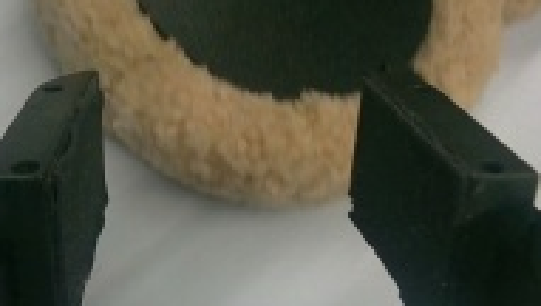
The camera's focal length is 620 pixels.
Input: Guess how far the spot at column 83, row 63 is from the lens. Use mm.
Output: 142
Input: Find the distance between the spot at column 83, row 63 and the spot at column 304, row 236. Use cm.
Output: 7.9
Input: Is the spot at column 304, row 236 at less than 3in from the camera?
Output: No
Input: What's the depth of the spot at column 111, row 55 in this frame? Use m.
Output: 0.139
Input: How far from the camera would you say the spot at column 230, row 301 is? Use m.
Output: 0.162
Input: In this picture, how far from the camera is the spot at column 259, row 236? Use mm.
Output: 172
